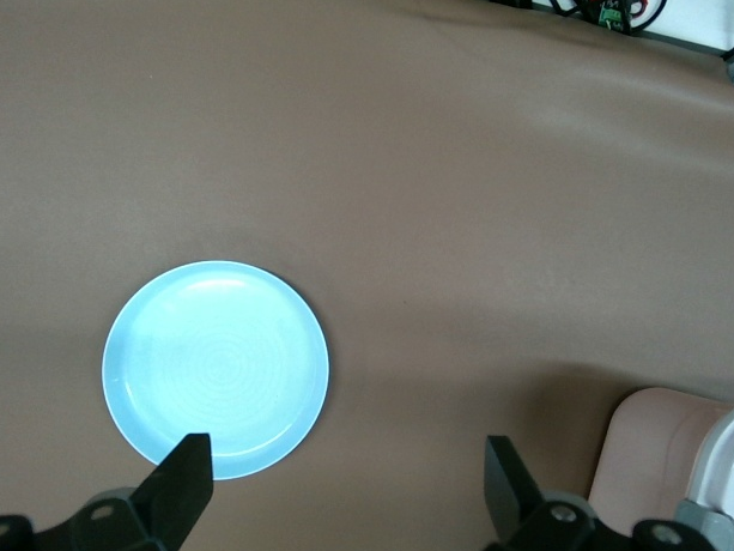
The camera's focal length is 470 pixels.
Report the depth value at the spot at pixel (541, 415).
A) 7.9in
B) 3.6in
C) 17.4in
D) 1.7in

C

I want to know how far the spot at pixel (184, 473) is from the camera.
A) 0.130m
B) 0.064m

A

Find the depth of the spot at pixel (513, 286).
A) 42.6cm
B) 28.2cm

A

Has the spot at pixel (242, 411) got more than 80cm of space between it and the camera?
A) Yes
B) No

B

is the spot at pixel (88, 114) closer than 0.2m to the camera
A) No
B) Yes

A

